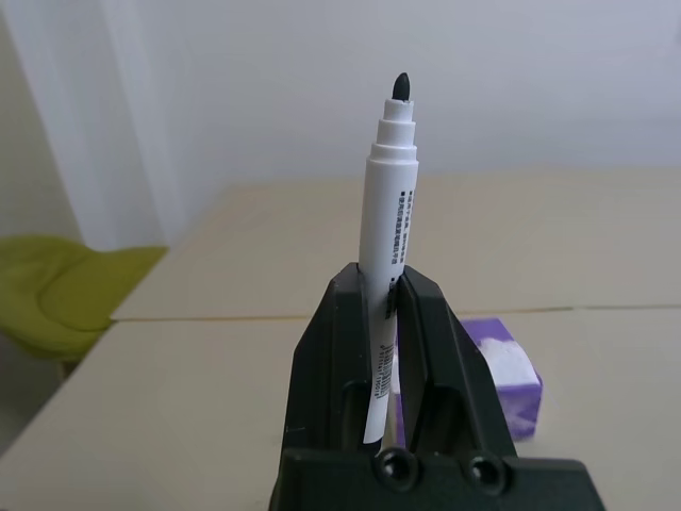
The spot at 104,63 has a depth from the camera of 37.7 in.
The spot at 508,196 has a depth from the camera of 30.9 in.
The spot at 296,393 has a depth from the camera of 3.2 in.
The spot at 47,279 has a depth from the camera of 29.7 in.
The spot at 187,357 has a depth from the camera of 17.9 in.
The spot at 134,25 has a depth from the camera of 36.1 in.
The spot at 315,110 sits 37.8 in from the camera.
